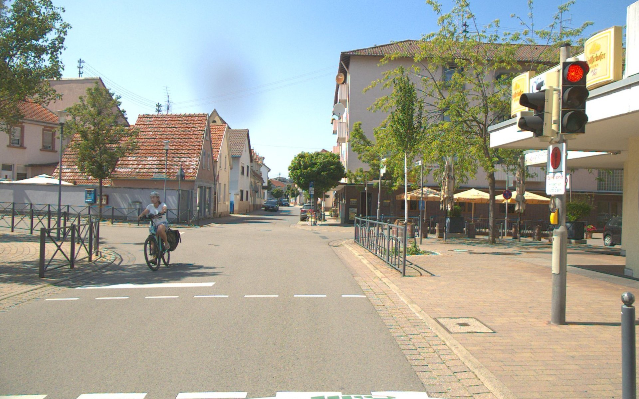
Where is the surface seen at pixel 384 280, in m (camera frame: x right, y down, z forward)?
(1.14, 1.53, 10.27)

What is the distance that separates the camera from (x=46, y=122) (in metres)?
45.9

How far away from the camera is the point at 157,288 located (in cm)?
929

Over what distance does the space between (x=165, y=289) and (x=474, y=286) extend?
5286mm

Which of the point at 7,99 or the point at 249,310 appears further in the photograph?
the point at 7,99

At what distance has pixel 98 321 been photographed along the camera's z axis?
6644 millimetres

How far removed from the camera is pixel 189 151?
38.9 m

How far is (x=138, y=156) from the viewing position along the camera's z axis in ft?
130

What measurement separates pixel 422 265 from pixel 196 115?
31913mm

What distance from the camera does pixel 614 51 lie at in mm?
8318

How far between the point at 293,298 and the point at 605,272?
7018 mm

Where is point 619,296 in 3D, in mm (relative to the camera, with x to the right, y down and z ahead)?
(4509, 1456, 8228)

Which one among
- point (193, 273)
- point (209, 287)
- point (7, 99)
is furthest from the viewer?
point (7, 99)

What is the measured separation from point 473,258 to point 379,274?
391 centimetres

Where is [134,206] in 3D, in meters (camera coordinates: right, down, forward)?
(-11.78, 0.59, 33.38)

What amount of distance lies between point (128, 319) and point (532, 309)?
5.27m

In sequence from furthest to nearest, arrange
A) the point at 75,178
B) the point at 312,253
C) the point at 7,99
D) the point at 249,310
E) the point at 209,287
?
the point at 75,178 > the point at 312,253 > the point at 7,99 > the point at 209,287 > the point at 249,310

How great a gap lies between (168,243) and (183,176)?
21.0 metres

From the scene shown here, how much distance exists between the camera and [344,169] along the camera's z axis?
4140 centimetres

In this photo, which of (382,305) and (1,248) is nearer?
(382,305)

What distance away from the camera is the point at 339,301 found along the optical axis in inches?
311

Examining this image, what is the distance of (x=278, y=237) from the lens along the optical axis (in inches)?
907
